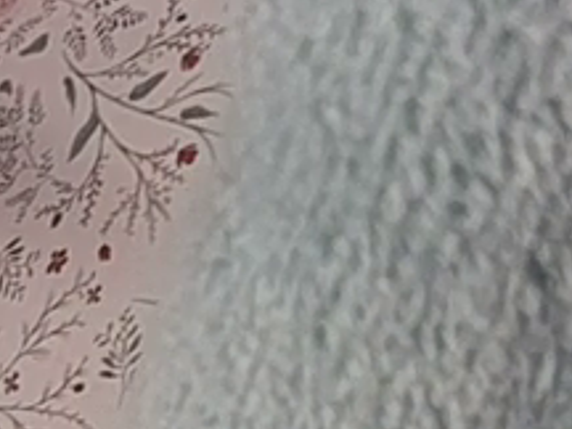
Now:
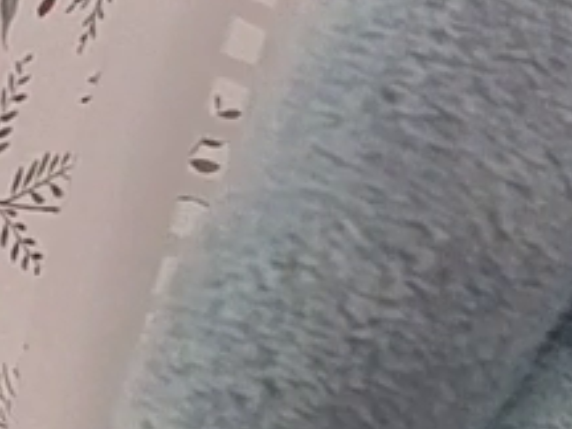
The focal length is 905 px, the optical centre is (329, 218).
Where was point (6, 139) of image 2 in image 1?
hidden
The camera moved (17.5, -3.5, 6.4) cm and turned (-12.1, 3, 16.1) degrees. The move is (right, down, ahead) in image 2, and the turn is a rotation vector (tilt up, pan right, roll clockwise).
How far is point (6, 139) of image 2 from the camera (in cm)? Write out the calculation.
Same point in image 1: hidden, so can't triangulate
Depth ≈ 31.6 cm
